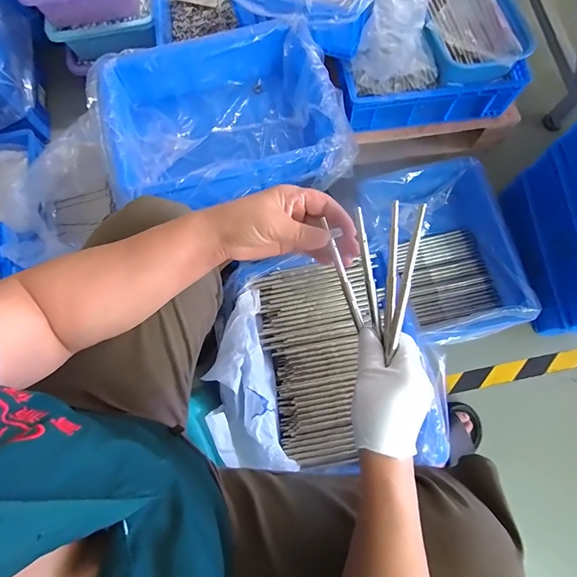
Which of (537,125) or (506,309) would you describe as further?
(537,125)

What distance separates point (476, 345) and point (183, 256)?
0.816 m

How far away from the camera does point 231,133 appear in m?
0.748

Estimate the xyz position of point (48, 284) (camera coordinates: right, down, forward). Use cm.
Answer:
(-22.4, -0.3, 32.6)

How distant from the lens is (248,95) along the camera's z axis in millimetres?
786

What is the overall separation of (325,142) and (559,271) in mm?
623

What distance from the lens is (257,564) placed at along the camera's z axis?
375 millimetres

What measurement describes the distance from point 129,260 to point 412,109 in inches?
30.51

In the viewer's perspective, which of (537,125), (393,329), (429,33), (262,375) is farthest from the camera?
(537,125)

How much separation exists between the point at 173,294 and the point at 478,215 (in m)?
0.840

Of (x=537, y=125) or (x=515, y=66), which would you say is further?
(x=537, y=125)

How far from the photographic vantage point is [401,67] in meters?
0.744

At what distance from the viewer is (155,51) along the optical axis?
689mm

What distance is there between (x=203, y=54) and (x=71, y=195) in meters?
0.448

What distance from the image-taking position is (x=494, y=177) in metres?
1.180

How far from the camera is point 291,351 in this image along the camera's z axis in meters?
0.668

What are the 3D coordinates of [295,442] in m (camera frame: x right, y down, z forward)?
(0.012, 0.275, 0.623)

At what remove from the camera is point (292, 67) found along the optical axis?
0.717 meters

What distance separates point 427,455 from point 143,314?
517mm

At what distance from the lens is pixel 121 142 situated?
640mm

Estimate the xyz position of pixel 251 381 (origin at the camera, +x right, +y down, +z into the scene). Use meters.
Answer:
(-0.064, 0.164, 0.613)

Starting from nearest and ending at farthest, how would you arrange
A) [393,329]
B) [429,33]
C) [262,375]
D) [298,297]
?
1. [393,329]
2. [262,375]
3. [298,297]
4. [429,33]

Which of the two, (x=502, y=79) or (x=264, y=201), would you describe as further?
(x=502, y=79)
